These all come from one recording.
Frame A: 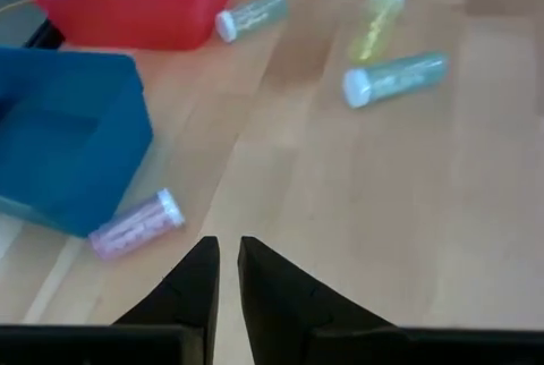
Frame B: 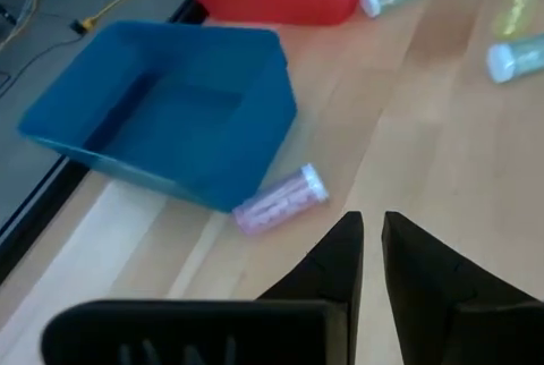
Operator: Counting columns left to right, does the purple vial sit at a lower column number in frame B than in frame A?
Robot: No.
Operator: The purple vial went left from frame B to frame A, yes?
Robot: Yes.
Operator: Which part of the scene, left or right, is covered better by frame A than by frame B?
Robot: Right.
